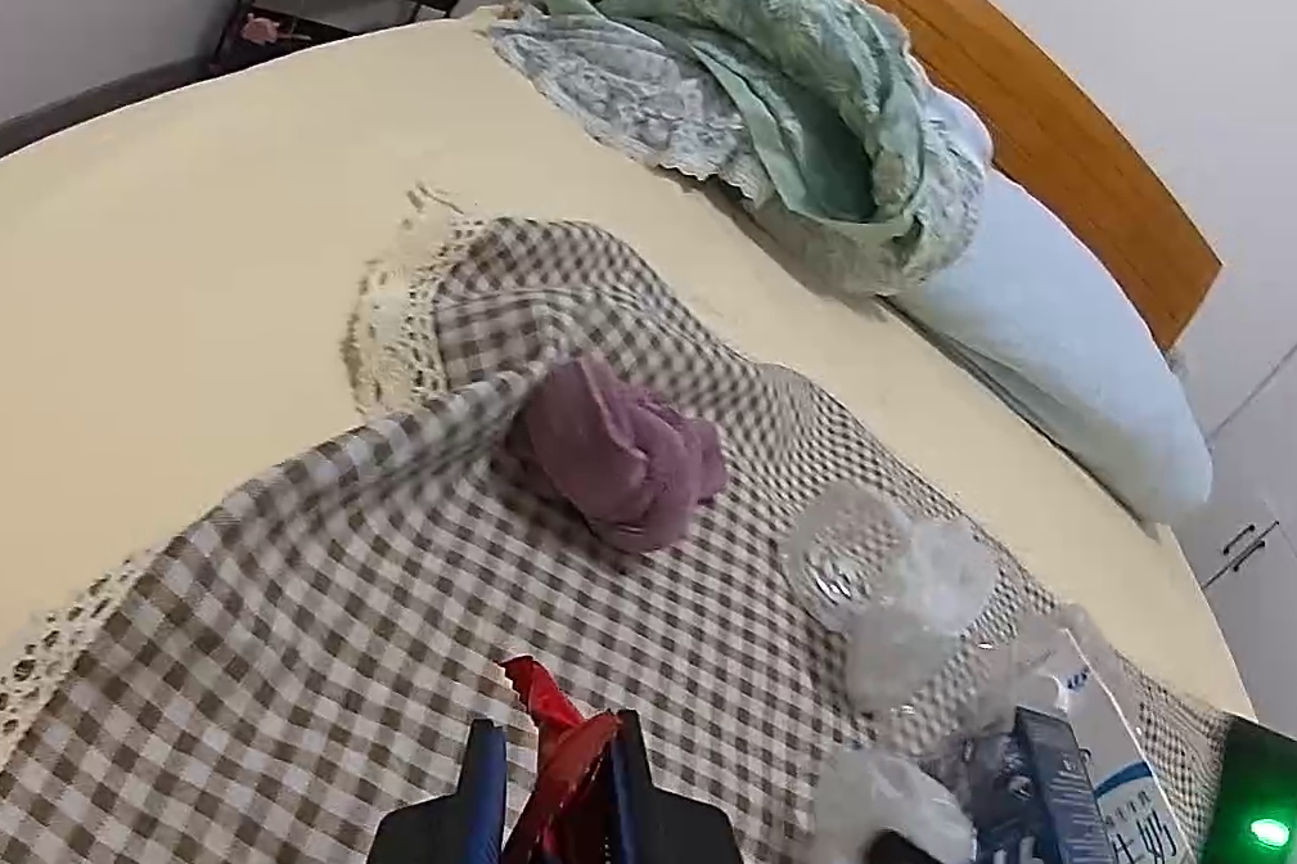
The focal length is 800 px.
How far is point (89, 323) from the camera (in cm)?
25.8
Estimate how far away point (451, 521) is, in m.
0.28
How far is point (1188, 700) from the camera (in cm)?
71.8
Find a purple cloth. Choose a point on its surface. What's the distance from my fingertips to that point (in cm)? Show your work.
Where the fingertips would meet: at (550, 750), depth ≈ 13.1 cm
Purple cloth: at (626, 463), depth ≈ 28.0 cm
Forward = object depth - fingertip depth = 28.0 - 13.1 = 14.9 cm
Right of the fingertips ≈ 2.7 cm
Down from the fingertips ≈ -6.3 cm
Total distance = sqrt(forward^2 + right^2 + down^2) = sqrt(14.9^2 + 2.7^2 + (-6.3)^2) = 16.4 cm
